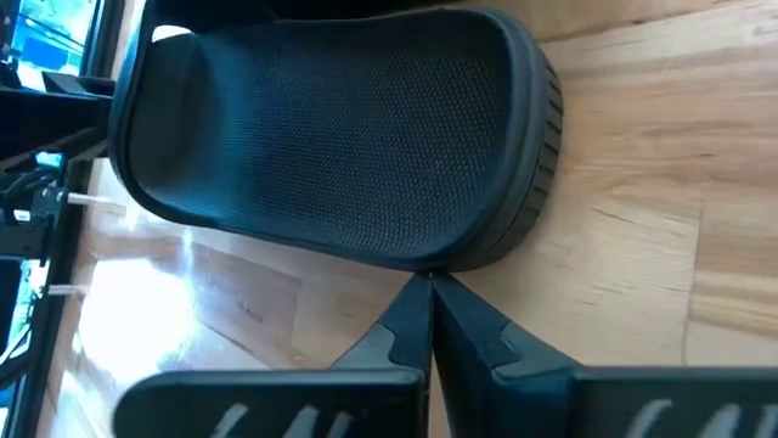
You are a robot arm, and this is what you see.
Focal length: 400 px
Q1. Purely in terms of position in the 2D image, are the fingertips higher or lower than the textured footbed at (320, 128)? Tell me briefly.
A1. The fingertips are lower in the 2D image.

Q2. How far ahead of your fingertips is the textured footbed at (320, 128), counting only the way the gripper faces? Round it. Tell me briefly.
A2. About 5 centimetres.

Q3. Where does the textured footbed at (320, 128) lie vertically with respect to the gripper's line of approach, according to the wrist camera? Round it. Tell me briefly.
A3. 4 centimetres up in the tool frame.

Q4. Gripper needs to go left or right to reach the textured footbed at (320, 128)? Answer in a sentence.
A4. That's left.

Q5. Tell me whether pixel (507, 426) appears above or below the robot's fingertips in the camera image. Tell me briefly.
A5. In the camera image, pixel (507, 426) is below the robot's fingertips.

